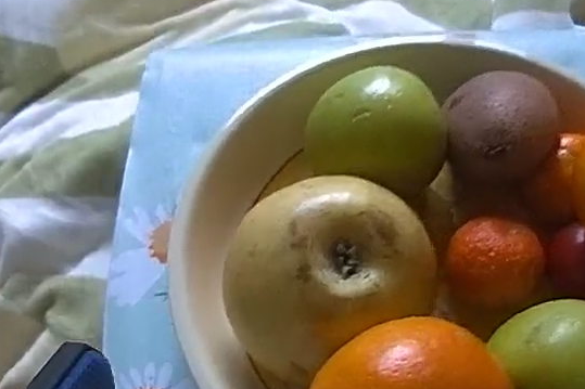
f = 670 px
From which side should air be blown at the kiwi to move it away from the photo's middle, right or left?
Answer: left
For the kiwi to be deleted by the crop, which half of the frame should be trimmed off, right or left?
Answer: right
